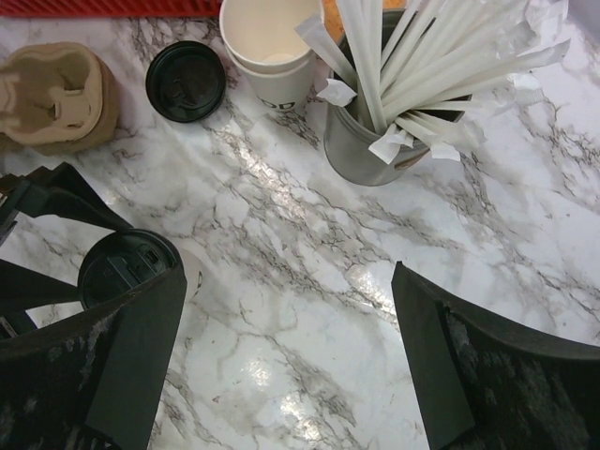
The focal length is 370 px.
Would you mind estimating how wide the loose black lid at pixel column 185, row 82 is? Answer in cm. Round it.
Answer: That'd be about 9 centimeters.
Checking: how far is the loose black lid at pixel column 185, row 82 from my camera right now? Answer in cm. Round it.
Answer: It's roughly 42 centimeters from the lens.
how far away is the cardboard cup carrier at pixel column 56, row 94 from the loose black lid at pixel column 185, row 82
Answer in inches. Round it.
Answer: Roughly 6 inches.
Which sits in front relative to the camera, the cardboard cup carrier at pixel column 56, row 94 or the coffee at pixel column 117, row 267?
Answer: the coffee
